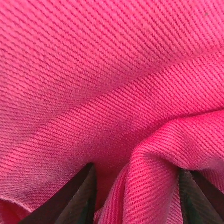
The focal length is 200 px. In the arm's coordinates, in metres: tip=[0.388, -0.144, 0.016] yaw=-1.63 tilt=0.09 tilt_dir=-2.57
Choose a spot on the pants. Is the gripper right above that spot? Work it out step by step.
Pants: pixel (140, 58)
Spot straight below the gripper: (137, 173)
Gap right in the picture ≈ 0.002 m
Gap up in the picture ≈ 0.056 m
Picture right, in the arm's axes = (cos(yaw), sin(yaw)) = (cos(-1.63), sin(-1.63)) = (-0.059, -0.998)
Picture up, in the arm's axes = (-sin(yaw), cos(yaw)) = (0.998, -0.059)
Move = gap right · picture right + gap up · picture up = 0.002 · (-0.059, -0.998) + 0.056 · (0.998, -0.059) = (0.056, -0.005) m
Goal = tip + move = (0.388, -0.144) + (0.056, -0.005) = (0.444, -0.149) m
Distance to move = √(0.056² + (-0.005)²) = 0.056 m
Lined up (within 0.02 m)? 0.056 ≥ 0.02, so no
